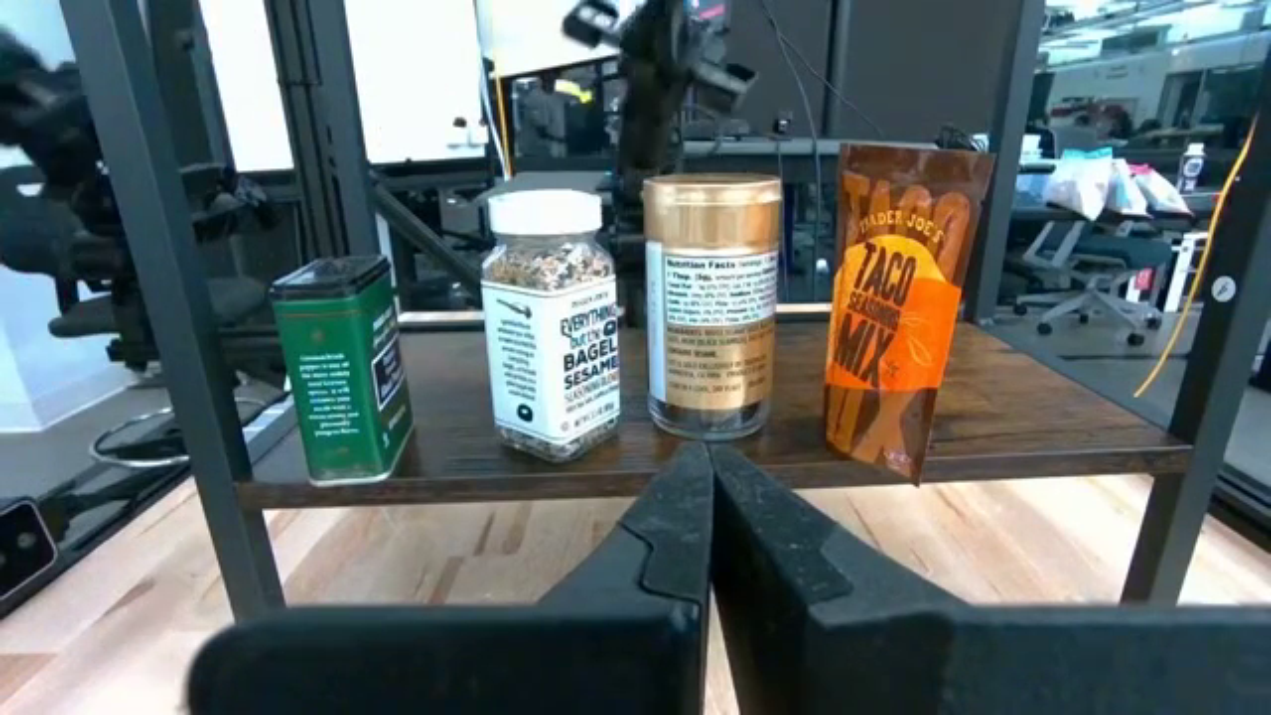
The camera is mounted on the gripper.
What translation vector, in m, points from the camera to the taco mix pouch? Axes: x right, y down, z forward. [0.097, -0.022, 0.241]
